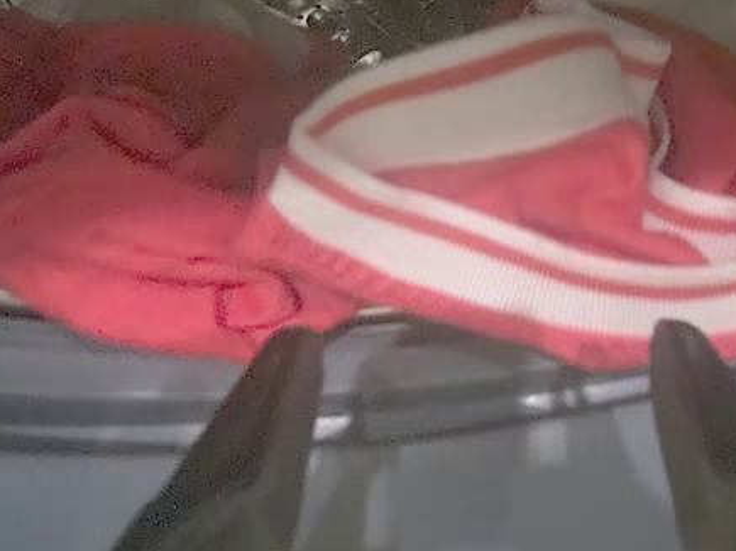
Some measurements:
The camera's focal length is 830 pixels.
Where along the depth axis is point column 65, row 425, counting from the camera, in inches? Estimated at 7.6 in.
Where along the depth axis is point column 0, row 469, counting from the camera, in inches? Estimated at 7.4 in.
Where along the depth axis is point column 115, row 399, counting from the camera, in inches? Estimated at 7.7 in.
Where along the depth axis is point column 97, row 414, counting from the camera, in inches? Estimated at 7.7 in.
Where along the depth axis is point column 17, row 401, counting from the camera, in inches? Estimated at 7.7 in.
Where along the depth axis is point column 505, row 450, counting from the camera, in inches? Estimated at 6.5 in.
